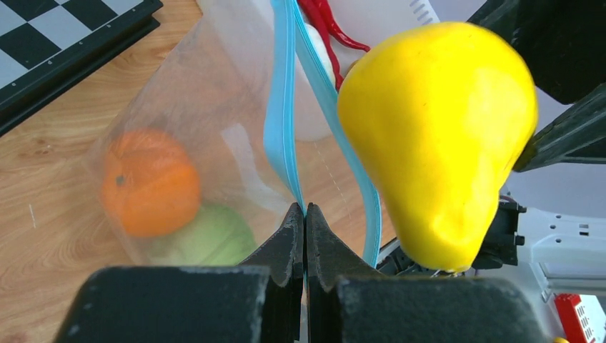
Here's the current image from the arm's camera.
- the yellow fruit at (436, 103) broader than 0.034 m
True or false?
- true
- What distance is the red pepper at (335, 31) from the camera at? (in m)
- roughly 0.52 m
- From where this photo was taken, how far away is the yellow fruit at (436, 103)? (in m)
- roughly 0.09 m
